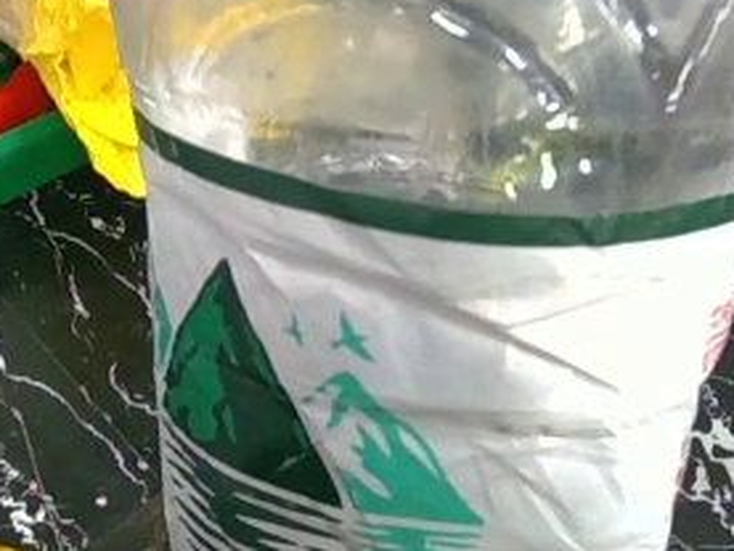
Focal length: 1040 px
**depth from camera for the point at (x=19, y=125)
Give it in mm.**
about 538 mm

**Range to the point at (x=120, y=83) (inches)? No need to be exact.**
about 20 in

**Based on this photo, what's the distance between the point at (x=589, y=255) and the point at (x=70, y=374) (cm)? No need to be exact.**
about 49 cm

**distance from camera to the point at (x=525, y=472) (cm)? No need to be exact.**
about 7 cm

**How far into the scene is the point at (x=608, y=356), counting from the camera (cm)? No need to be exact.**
about 7 cm

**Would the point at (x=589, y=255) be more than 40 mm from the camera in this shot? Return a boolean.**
true

